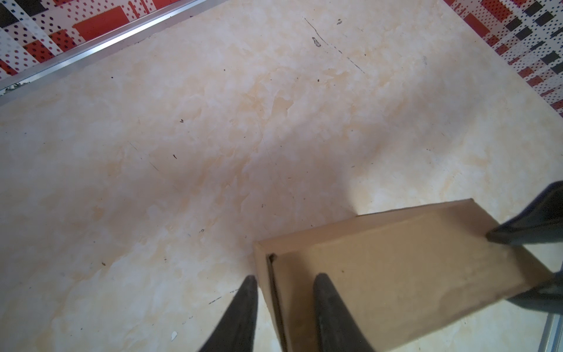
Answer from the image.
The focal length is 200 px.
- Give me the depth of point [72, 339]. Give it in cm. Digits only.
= 19.0
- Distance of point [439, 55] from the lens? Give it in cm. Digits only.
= 41.9
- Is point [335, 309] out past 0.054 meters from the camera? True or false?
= True.
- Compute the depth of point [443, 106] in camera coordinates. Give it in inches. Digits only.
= 15.0
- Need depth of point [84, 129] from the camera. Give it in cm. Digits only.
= 24.1
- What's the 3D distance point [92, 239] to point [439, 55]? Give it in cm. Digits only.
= 64.6
